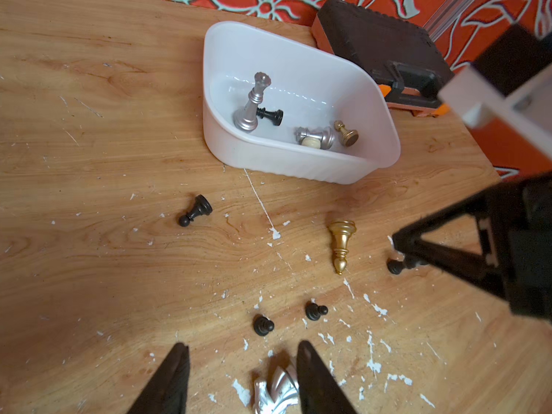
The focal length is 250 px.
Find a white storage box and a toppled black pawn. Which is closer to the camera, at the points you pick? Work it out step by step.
White storage box: at (322, 90), depth: about 36.7 cm
Toppled black pawn: at (202, 207), depth: about 23.8 cm
Comparison: 23.8 < 36.7
Closer to the camera: toppled black pawn
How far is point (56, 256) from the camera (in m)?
0.197
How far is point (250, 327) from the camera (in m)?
0.224
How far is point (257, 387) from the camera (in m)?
0.200
